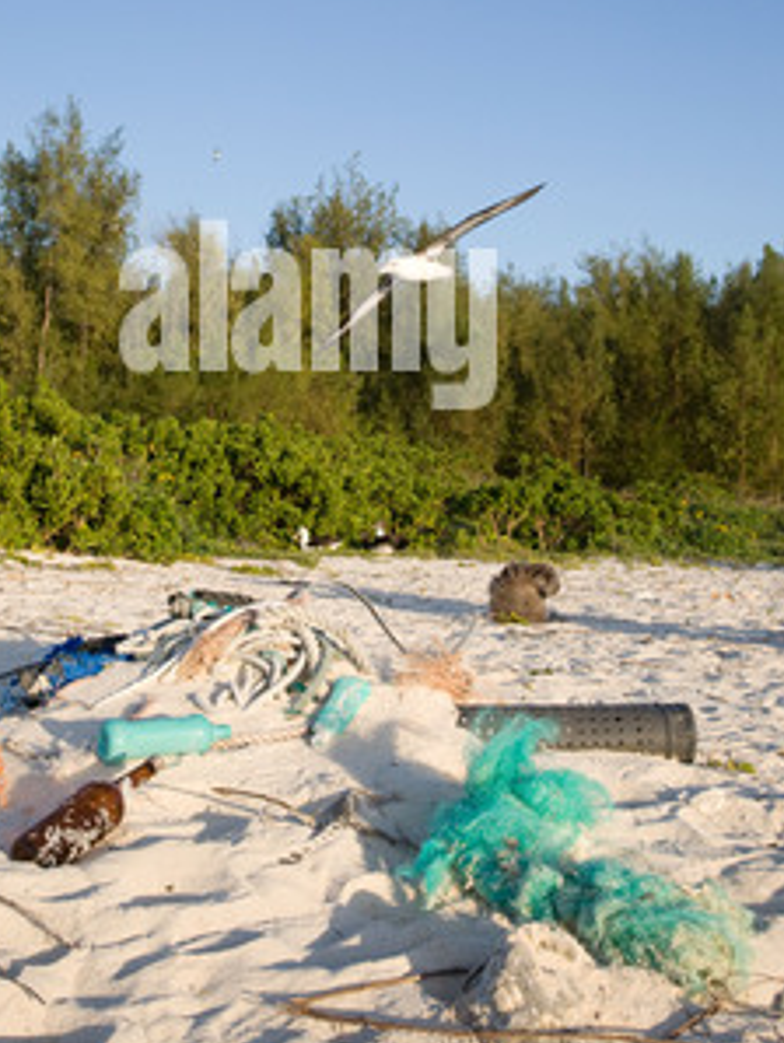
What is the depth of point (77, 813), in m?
2.87
